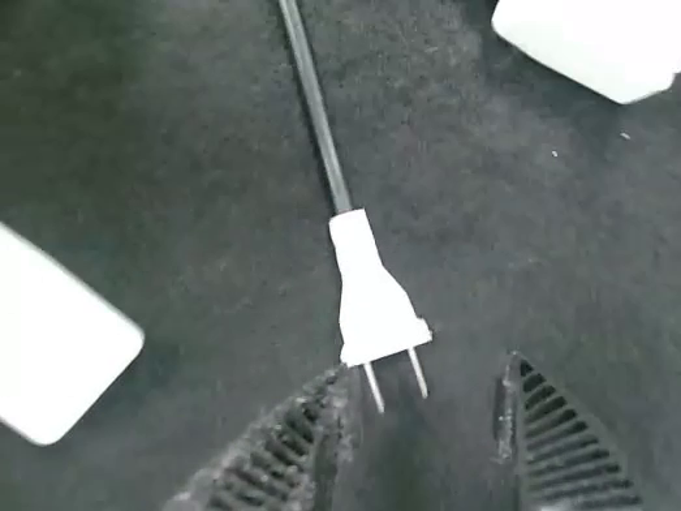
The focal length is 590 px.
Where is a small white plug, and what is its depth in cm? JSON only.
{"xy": [380, 325], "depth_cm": 17.1}
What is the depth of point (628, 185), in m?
0.18
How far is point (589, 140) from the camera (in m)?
0.18
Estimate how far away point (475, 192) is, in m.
0.17
